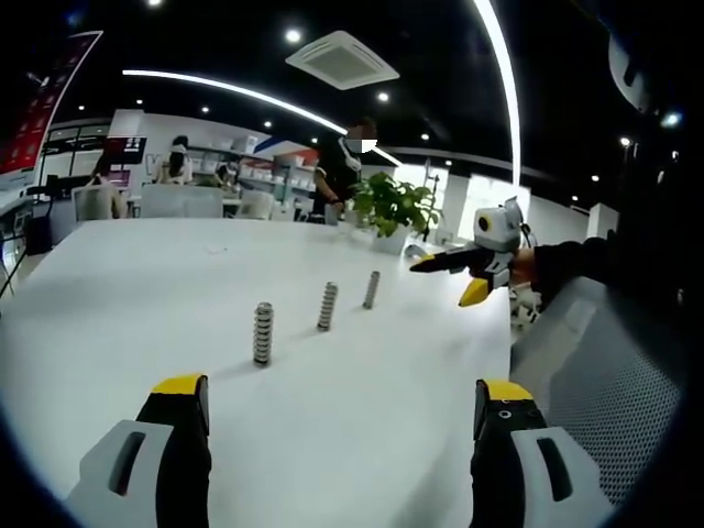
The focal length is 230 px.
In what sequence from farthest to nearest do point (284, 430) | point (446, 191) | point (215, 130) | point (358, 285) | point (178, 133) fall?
1. point (446, 191)
2. point (215, 130)
3. point (178, 133)
4. point (358, 285)
5. point (284, 430)

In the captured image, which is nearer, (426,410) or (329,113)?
(426,410)

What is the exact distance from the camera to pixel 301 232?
98.8 cm

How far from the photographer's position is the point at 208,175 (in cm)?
351.4

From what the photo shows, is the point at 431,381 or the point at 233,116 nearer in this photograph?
the point at 431,381

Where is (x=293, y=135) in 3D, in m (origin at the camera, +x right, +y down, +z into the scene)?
(-1.175, -2.886, 4.196)

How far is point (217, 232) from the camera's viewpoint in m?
0.666

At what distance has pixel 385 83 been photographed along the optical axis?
2.517 metres

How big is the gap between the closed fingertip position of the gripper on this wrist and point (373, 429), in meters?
0.062

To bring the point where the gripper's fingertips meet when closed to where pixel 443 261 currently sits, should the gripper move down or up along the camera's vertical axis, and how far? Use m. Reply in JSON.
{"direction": "up", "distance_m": 0.077}

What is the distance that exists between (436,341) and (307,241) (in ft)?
2.037

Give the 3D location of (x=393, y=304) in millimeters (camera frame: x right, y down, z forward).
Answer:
(76, 53, 399)

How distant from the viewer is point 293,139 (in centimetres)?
424.1

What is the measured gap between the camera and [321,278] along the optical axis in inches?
17.74

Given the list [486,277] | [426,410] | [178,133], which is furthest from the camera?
[178,133]

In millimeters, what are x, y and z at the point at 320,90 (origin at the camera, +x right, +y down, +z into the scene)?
(-466, -2987, 2942)

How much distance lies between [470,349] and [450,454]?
0.191 m

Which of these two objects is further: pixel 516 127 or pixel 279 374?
pixel 516 127

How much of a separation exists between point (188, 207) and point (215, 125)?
3837 millimetres

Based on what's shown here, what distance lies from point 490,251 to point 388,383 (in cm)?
26.7

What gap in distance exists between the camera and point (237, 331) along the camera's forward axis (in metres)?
0.221

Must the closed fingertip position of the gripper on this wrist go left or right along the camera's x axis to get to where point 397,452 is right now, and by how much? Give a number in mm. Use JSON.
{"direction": "right", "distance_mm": 30}

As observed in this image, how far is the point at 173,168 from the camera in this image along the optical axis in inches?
67.84

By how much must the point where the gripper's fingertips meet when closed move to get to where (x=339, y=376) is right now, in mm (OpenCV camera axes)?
(-12, 34, 79)

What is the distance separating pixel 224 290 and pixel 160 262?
0.596 ft

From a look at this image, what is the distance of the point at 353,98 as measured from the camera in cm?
309.1

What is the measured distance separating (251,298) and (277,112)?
4857 millimetres
